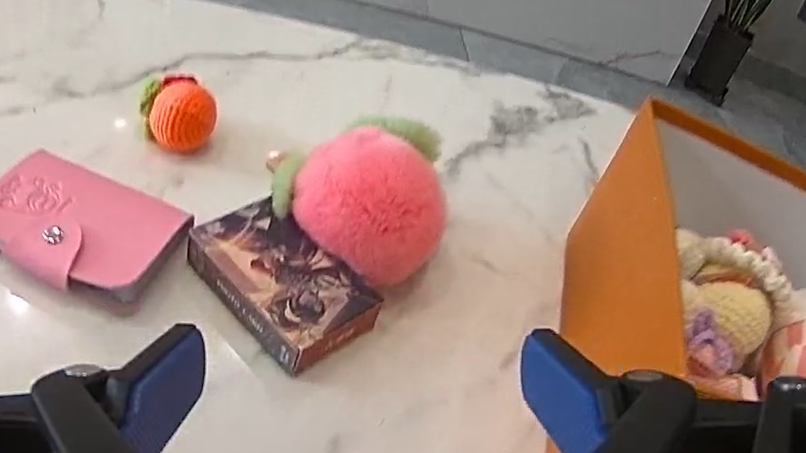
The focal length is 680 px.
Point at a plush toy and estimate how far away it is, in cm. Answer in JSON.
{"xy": [365, 195], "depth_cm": 32.5}
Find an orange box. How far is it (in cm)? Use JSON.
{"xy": [615, 285], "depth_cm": 31.2}
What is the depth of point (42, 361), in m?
0.28
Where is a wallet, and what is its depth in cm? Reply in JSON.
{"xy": [69, 224], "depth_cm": 30.9}
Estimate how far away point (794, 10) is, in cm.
186.0
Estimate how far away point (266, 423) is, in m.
0.28
